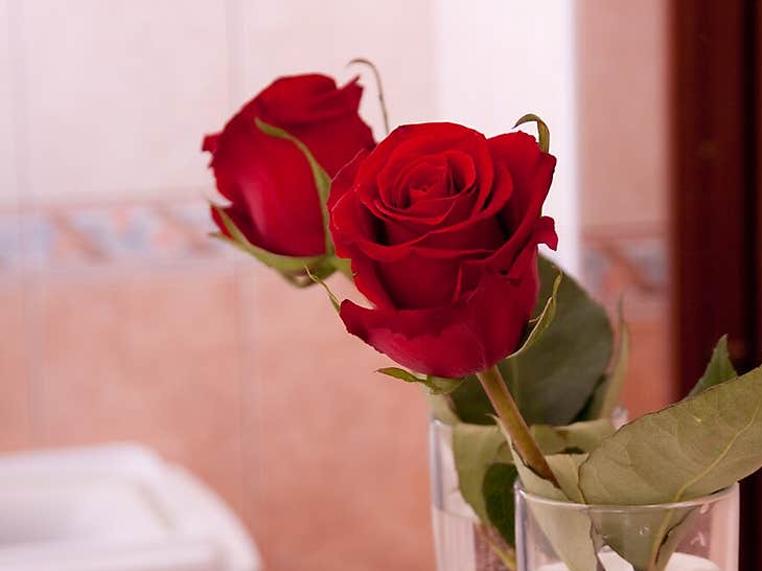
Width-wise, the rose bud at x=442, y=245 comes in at 6.6 cm.
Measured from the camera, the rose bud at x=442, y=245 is 64.9 cm away.
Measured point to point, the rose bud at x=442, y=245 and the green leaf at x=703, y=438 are 10.6 cm apart.
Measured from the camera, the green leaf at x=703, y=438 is 68.3 cm away.
